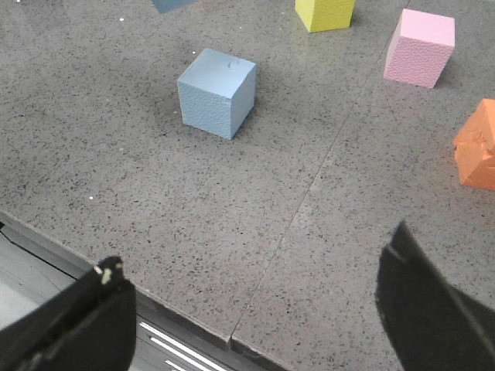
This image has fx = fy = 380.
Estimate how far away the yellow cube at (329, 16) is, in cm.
51.9
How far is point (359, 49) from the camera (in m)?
0.51
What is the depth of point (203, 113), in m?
0.39
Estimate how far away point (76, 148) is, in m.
0.40
